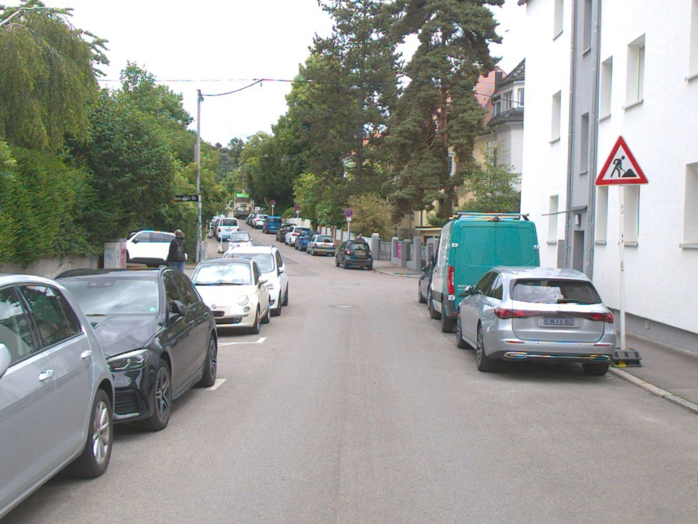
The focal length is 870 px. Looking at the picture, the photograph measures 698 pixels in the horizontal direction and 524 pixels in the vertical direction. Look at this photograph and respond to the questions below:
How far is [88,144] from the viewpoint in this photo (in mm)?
22020

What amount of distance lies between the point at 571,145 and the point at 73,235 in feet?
41.6

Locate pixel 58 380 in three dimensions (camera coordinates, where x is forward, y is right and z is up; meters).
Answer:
(5.41, -1.78, -0.69)

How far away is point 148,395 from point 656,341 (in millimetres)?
11101

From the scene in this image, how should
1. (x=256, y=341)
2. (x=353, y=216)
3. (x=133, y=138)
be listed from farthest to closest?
1. (x=353, y=216)
2. (x=133, y=138)
3. (x=256, y=341)

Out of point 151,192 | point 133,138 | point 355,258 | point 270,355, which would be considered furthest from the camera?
point 355,258

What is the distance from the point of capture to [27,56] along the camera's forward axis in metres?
18.0

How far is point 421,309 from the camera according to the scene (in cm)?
2469

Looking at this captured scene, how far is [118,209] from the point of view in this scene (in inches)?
942

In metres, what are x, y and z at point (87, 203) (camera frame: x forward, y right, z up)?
(21.94, -6.49, 1.39)

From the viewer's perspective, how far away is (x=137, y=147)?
22940 millimetres

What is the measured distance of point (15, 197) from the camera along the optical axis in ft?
57.6

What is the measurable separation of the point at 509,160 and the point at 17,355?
1741 inches

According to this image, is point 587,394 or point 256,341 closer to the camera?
point 587,394

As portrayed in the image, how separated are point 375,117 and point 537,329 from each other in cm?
5462

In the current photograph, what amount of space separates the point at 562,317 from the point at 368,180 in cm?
5676

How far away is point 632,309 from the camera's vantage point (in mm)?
17219

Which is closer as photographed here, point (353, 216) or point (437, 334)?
point (437, 334)

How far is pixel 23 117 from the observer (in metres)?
18.1

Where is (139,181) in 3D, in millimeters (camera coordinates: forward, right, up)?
(24054, -5718, 2091)

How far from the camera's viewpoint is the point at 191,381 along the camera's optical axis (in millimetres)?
9688

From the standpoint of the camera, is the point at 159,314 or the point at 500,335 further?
the point at 500,335

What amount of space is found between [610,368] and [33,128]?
12.4 meters
